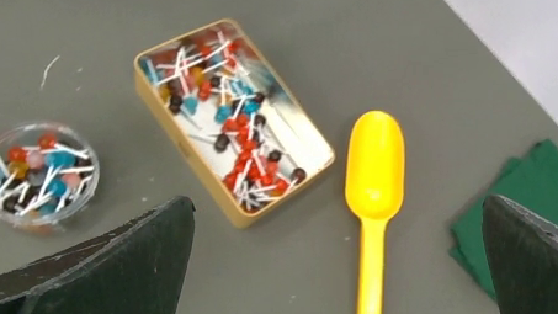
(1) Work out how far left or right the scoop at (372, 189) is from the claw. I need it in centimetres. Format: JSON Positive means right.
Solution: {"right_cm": 2.8}
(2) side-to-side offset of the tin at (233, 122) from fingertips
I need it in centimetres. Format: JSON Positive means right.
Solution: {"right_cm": -11.7}
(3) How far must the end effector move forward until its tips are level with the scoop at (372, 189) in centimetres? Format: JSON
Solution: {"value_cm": 20.2}
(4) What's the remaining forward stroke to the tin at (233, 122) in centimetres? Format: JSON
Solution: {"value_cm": 26.2}
